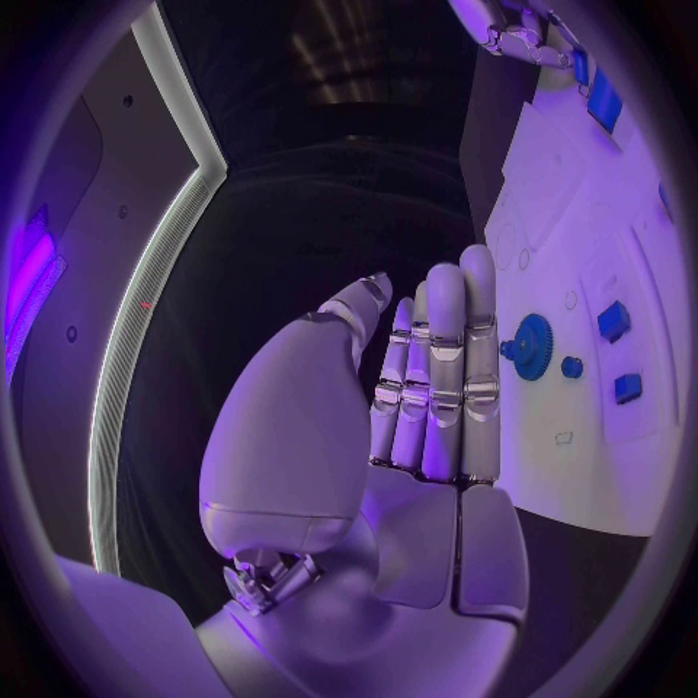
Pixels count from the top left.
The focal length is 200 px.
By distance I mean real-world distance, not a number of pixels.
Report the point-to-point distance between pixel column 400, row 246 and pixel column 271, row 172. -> 92.4 centimetres.
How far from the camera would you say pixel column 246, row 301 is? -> 71.5 centimetres.
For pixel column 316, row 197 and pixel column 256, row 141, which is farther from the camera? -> Pixel column 256, row 141.
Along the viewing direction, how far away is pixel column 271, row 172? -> 96.0 centimetres.
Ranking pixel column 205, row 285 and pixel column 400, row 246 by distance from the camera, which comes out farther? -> Pixel column 205, row 285.
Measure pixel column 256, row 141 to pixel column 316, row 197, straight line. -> 77.2 centimetres.
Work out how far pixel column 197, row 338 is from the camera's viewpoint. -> 72.1 centimetres.
